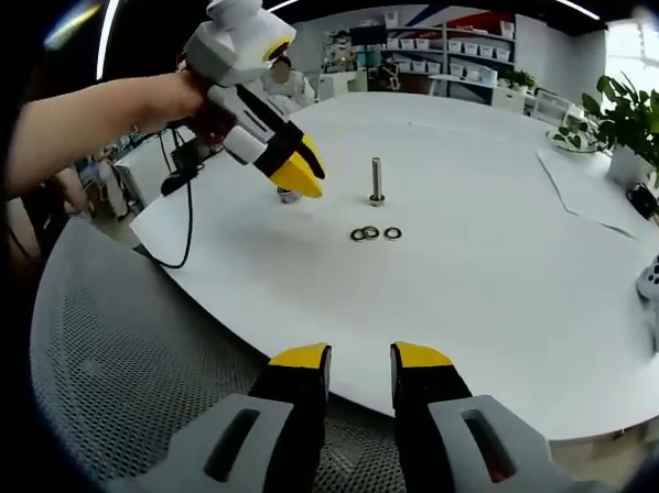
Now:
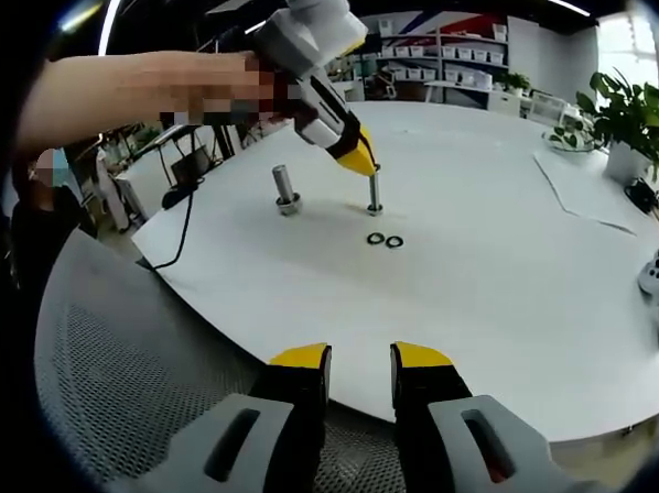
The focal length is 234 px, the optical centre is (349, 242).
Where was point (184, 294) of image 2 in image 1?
[182, 283]
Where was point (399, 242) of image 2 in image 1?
[398, 234]
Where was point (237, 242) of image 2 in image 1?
[237, 231]
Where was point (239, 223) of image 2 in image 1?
[239, 212]
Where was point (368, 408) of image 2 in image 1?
[367, 402]
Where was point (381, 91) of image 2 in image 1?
[385, 83]
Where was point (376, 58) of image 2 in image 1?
[380, 50]
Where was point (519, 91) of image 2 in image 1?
[524, 89]
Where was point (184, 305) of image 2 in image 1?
[182, 294]
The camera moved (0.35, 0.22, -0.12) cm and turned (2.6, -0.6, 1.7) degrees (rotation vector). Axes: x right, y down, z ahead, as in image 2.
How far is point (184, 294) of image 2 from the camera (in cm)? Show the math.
Match in image 1: (182, 283)
Lens distortion: too large to triangulate
Estimated depth ≈ 22.8 cm
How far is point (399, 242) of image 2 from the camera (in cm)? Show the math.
Match in image 1: (398, 234)
Lens distortion: small
Corrected for the turn = (398, 234) rotated by (-2.6, 0.6, -1.7) degrees = (400, 243)
Disparity in x = 400 - 399 = 1 px, too small to triangulate
Estimated depth ≈ 24.8 cm
